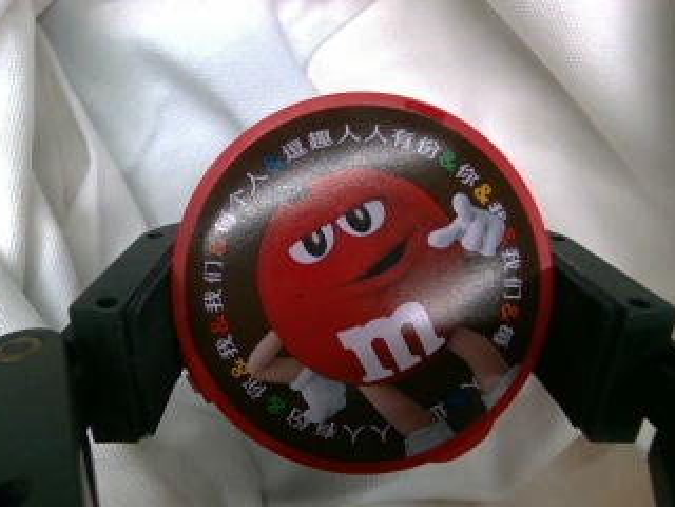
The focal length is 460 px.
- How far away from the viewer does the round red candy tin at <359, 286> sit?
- 2.6 inches
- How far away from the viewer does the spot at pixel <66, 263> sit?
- 4.6 inches
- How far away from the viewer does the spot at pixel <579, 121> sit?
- 5.6 inches
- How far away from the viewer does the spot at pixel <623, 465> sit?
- 5.5 inches
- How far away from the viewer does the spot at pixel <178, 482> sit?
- 3.7 inches
